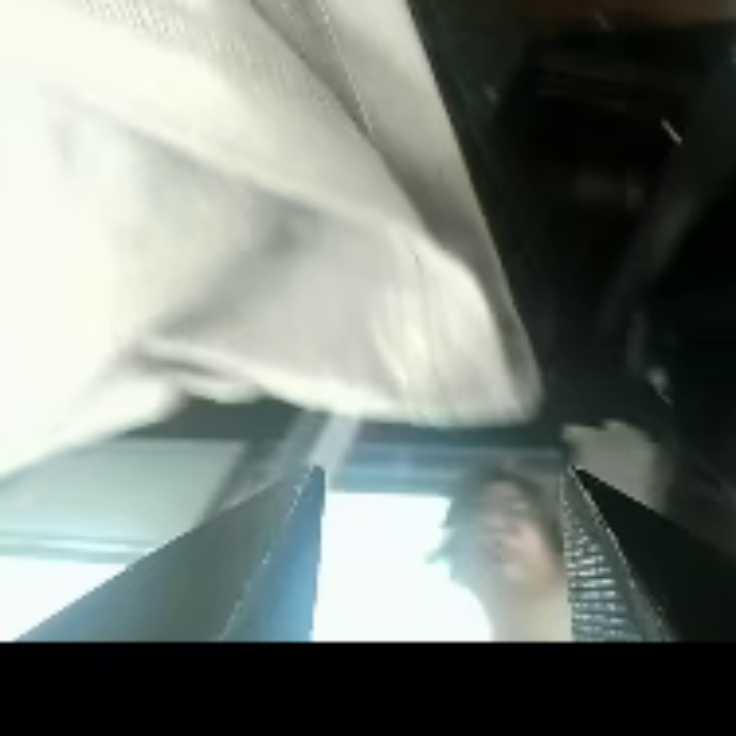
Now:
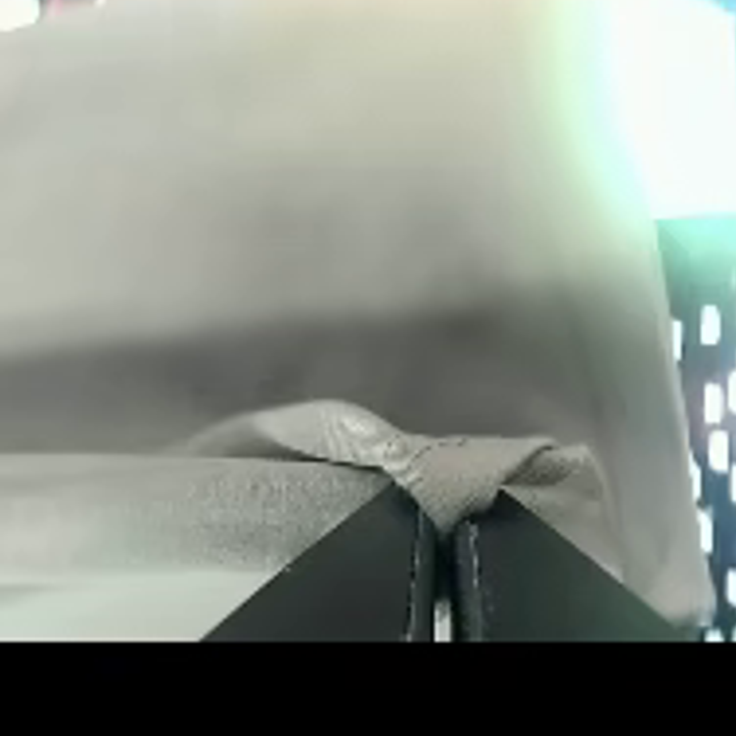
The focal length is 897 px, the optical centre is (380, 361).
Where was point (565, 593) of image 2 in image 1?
on the gripper
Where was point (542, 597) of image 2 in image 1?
on the gripper
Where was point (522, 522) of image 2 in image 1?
on the gripper
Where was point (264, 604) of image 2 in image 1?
on the gripper
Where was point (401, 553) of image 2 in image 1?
on the gripper
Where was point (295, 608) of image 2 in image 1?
on the gripper
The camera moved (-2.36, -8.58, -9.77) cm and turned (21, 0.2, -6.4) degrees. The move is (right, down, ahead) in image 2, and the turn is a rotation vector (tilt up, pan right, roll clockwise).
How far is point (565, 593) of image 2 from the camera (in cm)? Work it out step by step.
Same point in image 1: it moves with the camera, so can't triangulate
Estimated depth ≈ 11.0 cm
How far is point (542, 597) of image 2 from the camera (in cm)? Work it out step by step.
Same point in image 1: it moves with the camera, so can't triangulate
Estimated depth ≈ 10.9 cm
